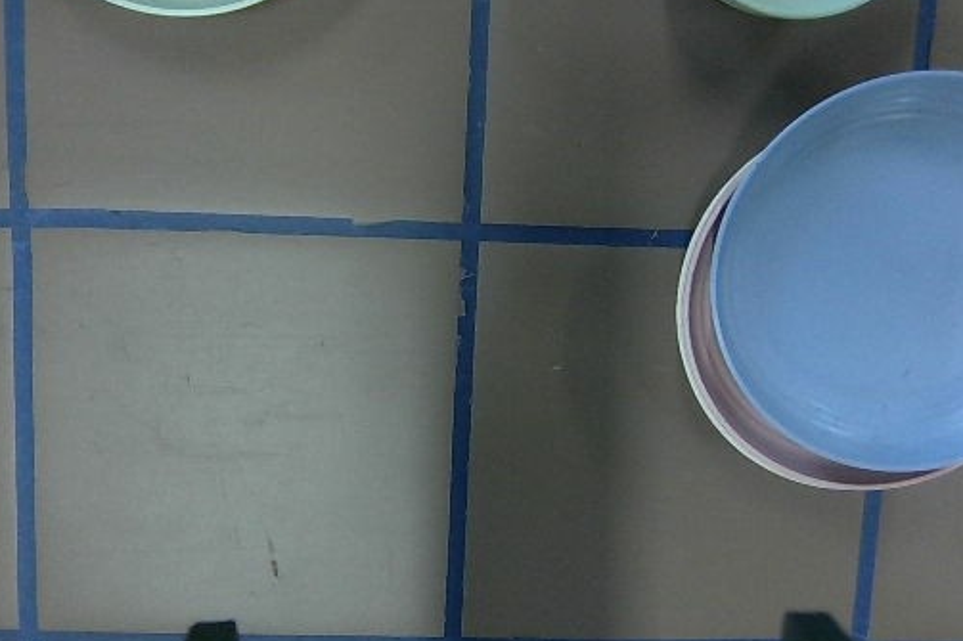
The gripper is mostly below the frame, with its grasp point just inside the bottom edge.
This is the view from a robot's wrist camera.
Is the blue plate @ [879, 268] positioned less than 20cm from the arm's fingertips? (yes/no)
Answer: No.
